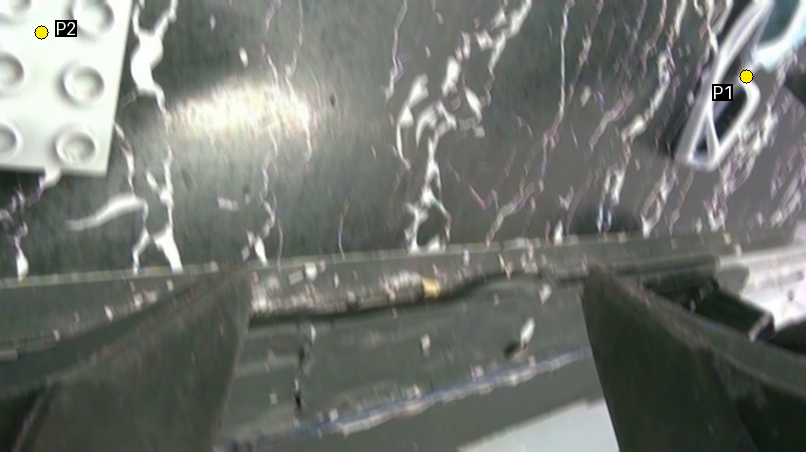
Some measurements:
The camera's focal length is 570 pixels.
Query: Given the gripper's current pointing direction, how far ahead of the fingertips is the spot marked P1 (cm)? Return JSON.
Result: {"answer_cm": 23.3}
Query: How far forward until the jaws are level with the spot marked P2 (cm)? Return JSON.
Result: {"answer_cm": 2.8}
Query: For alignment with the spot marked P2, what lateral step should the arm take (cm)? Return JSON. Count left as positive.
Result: {"left_cm": 8.3}
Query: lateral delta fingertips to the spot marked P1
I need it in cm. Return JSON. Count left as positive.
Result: {"left_cm": -22.0}
